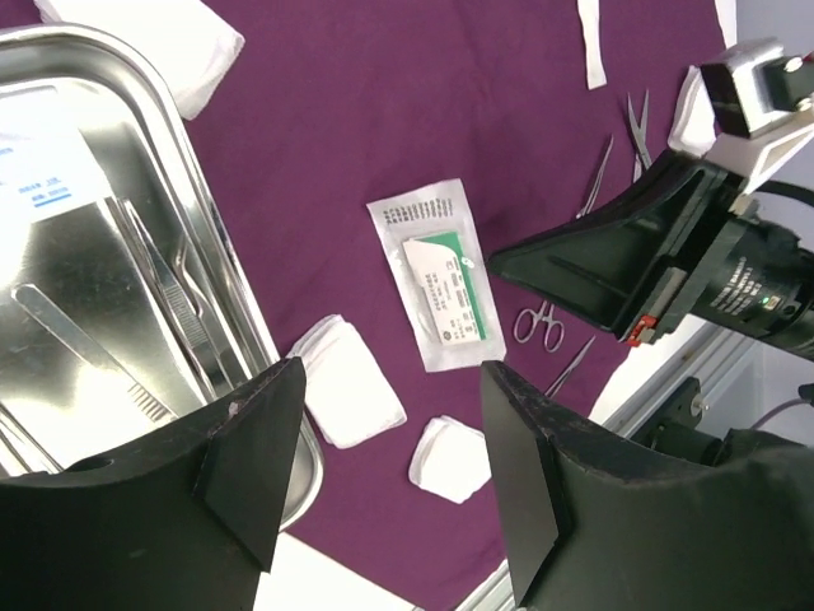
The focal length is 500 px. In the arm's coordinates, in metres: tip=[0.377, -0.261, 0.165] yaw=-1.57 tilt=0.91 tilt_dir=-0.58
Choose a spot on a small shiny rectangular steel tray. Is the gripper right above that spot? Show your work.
Small shiny rectangular steel tray: pixel (131, 321)
Spot straight below the gripper: (269, 318)
Error right in the image ~ -0.054 m
Error up in the image ~ -0.001 m
Image right, in the arm's axes = (cos(yaw), sin(yaw)) = (cos(-1.57), sin(-1.57)) = (0.001, -1.000)
Image up, in the arm's axes = (-sin(yaw), cos(yaw)) = (1.000, 0.001)
Move = error right * image right + error up * image up = -0.054 * (0.001, -1.000) + (-0.001) * (1.000, 0.001) = (-0.001, 0.054) m
New position = tip + move = (0.377, -0.261) + (-0.001, 0.054) = (0.376, -0.207) m
Distance to move = sqrt((-0.001)**2 + 0.054**2) = 0.054 m
Lined up (within 0.02 m)? 0.054 >= 0.02, so no
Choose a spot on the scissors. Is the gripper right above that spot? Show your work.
Scissors: pixel (543, 315)
Spot straight below the gripper: (269, 318)
Error right in the image ~ 0.251 m
Error up in the image ~ -0.031 m
Image right, in the arm's axes = (cos(yaw), sin(yaw)) = (cos(-1.57), sin(-1.57)) = (0.001, -1.000)
Image up, in the arm's axes = (-sin(yaw), cos(yaw)) = (1.000, 0.001)
Move = error right * image right + error up * image up = 0.251 * (0.001, -1.000) + (-0.031) * (1.000, 0.001) = (-0.031, -0.251) m
New position = tip + move = (0.377, -0.261) + (-0.031, -0.251) = (0.346, -0.512) m
Distance to move = sqrt((-0.031)**2 + (-0.251)**2) = 0.253 m
Lined up (within 0.02 m)? 0.253 >= 0.02, so no
